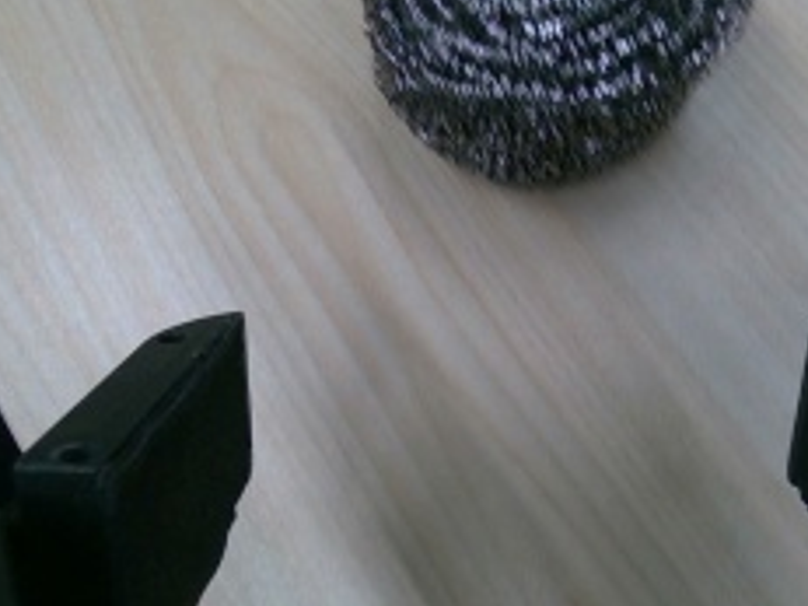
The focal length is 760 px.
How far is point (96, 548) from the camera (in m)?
0.06
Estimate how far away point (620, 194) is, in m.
0.14
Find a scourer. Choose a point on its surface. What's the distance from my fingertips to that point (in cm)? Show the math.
Where the fingertips would meet: at (506, 345), depth ≈ 11.2 cm
Scourer: at (554, 12), depth ≈ 10.4 cm
Ahead = object depth - fingertip depth = 10.4 - 11.2 = -0.8 cm
Right of the fingertips ≈ 0.6 cm
Down from the fingertips ≈ -4.6 cm
Straight-line distance = sqrt(ahead^2 + right^2 + down^2) = sqrt((-0.8)^2 + 0.6^2 + (-4.6)^2) = 4.7 cm
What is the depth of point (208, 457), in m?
0.08
